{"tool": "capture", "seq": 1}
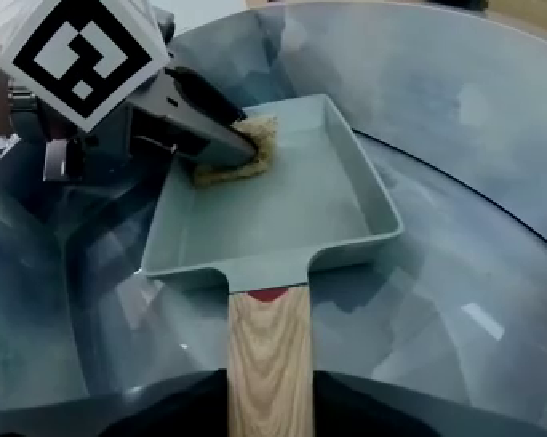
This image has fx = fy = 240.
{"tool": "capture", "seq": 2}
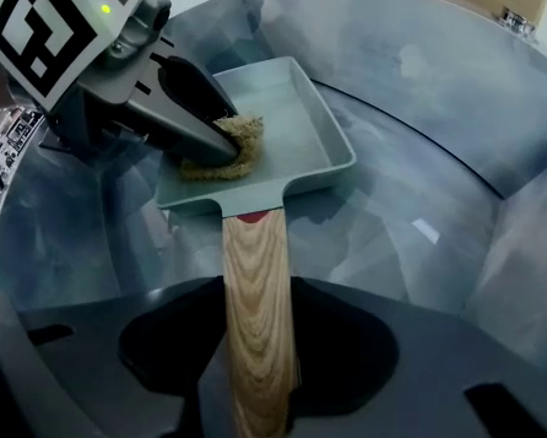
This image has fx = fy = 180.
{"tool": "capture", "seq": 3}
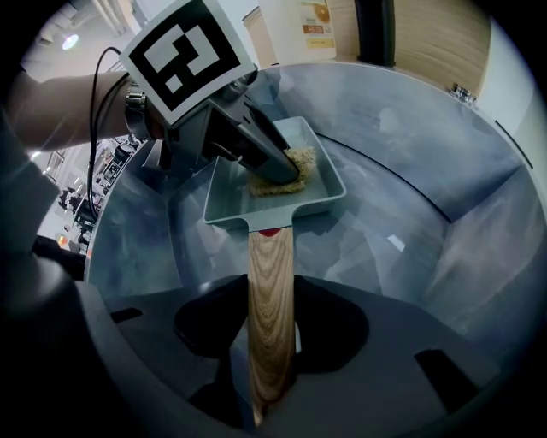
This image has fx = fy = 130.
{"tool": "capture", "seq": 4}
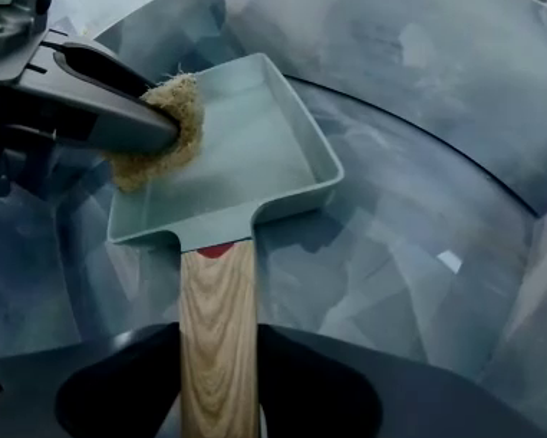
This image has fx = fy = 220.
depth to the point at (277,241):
15.0 cm.
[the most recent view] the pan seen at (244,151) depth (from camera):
19.3 cm.
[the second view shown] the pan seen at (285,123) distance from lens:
19.3 cm.
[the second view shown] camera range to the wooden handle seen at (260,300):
9.6 cm.
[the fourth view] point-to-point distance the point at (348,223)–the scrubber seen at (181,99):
13.7 cm.
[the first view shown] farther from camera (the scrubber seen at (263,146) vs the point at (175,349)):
The scrubber seen at (263,146).
